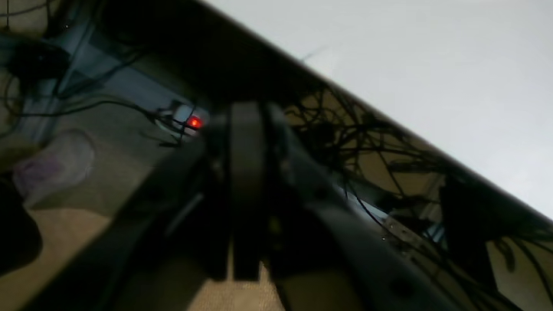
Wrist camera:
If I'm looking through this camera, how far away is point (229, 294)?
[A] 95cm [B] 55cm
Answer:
[A]
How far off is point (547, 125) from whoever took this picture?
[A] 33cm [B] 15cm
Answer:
[B]
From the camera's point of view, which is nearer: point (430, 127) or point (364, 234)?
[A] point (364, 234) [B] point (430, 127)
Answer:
[A]
